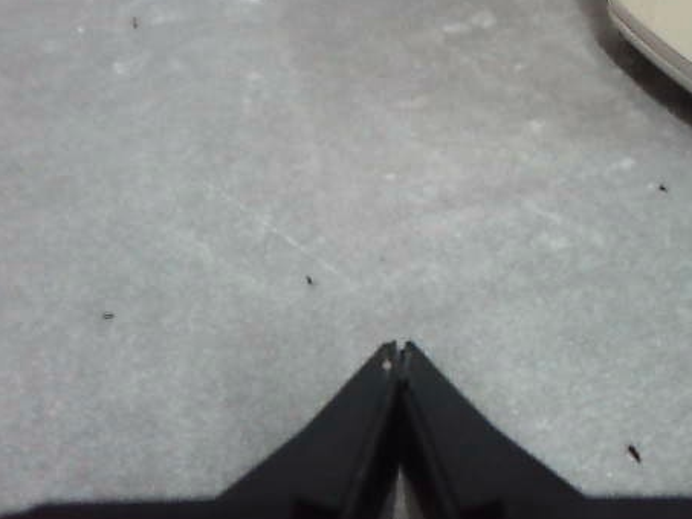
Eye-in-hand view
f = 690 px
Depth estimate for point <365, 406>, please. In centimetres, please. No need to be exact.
around 10 centimetres
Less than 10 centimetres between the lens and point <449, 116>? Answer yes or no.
no
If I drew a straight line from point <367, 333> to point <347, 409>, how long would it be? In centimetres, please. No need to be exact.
around 14 centimetres
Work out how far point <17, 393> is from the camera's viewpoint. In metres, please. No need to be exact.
around 0.24 metres
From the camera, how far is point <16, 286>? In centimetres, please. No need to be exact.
around 27 centimetres
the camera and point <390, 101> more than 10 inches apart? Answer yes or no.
yes
